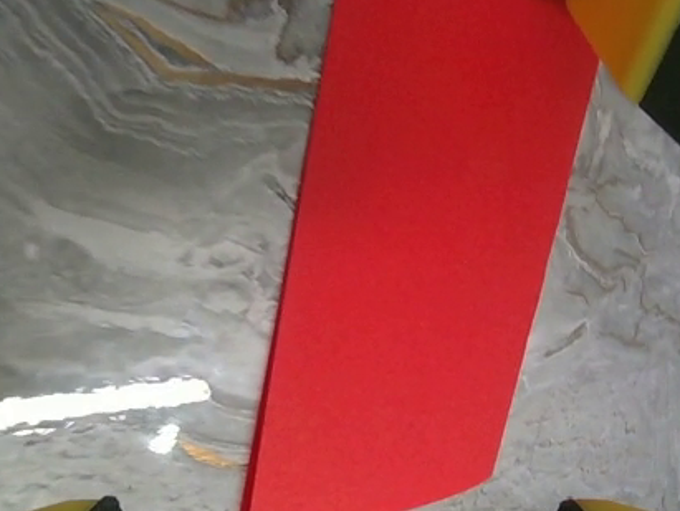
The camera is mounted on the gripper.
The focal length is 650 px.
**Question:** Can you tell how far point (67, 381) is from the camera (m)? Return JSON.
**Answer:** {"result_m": 0.112}

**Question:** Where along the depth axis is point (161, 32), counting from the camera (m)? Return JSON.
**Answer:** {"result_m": 0.107}

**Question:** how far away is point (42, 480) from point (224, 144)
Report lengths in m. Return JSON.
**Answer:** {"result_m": 0.069}

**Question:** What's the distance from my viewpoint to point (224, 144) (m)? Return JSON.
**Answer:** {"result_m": 0.119}

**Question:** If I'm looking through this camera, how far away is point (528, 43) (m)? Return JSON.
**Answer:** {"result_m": 0.165}

